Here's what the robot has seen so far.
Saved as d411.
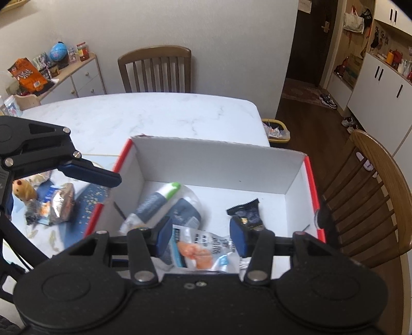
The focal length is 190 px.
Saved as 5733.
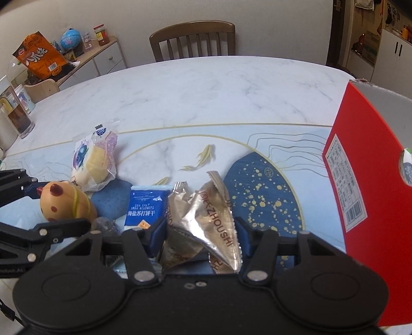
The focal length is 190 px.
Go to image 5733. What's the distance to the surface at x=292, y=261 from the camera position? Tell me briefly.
Roughly 0.147m.

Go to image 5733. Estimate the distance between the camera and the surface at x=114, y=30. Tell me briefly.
Looks like 0.813m.

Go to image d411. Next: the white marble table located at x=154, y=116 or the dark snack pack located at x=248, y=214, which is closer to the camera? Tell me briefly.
The dark snack pack is closer to the camera.

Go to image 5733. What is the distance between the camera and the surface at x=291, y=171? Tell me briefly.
Somewhere near 0.205m.

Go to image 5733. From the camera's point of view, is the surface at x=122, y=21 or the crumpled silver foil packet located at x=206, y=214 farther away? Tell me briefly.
The surface at x=122, y=21.

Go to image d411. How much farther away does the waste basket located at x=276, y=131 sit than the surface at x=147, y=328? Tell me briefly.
1.173m farther.

